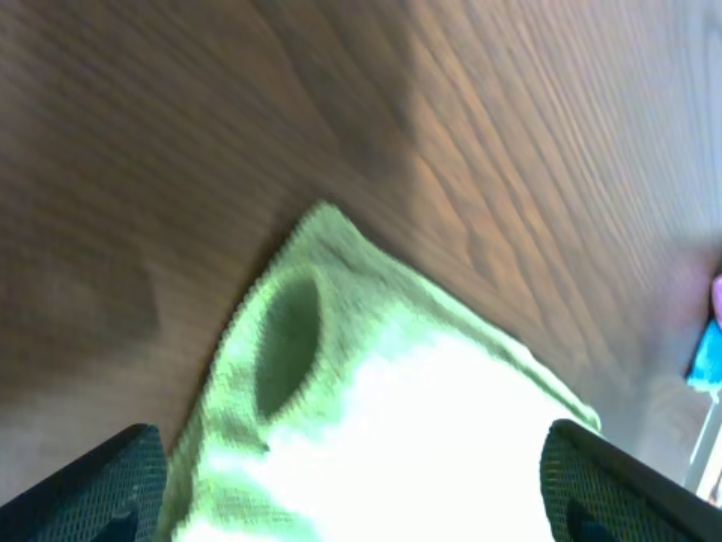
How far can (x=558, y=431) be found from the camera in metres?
0.084

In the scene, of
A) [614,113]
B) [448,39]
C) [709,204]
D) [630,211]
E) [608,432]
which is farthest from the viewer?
[709,204]

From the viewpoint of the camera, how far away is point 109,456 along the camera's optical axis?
3.05 inches

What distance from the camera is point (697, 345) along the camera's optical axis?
23.95 inches

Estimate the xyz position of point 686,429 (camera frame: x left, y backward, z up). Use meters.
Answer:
(-0.472, -0.718, -0.231)

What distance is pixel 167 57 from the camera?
0.336 feet

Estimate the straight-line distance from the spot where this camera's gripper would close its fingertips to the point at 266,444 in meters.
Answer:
0.039

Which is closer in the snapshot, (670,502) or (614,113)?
(670,502)

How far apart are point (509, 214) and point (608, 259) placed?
13.9 centimetres

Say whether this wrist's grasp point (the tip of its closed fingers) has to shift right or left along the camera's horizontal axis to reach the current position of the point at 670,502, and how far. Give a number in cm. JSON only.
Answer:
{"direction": "right", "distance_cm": 4.3}

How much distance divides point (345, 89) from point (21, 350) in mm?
102

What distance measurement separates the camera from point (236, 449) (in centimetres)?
12.3

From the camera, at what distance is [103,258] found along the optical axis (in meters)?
0.103

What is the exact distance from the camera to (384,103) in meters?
0.149

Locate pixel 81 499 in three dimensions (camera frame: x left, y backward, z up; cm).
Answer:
(4.1, -6.9, -3.3)

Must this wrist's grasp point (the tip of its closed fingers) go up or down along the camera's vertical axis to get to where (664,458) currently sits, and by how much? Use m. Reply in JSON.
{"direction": "down", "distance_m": 0.213}

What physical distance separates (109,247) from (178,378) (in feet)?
0.128

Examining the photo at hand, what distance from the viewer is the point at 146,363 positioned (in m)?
0.117

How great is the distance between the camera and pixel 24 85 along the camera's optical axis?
8.6 centimetres

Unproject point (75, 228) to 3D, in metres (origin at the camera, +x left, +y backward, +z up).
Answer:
(0.059, -0.099, 0.009)

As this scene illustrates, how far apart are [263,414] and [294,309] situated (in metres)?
0.029

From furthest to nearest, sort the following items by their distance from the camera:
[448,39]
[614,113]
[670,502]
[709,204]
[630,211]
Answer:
[709,204] > [630,211] > [614,113] > [448,39] > [670,502]

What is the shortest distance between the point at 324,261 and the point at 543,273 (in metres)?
0.160

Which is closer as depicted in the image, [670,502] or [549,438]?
[670,502]

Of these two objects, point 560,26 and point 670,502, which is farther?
point 560,26

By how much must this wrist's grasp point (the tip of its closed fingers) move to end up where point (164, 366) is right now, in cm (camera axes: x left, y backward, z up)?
(4.5, -2.5, 1.0)

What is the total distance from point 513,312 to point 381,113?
5.34 inches
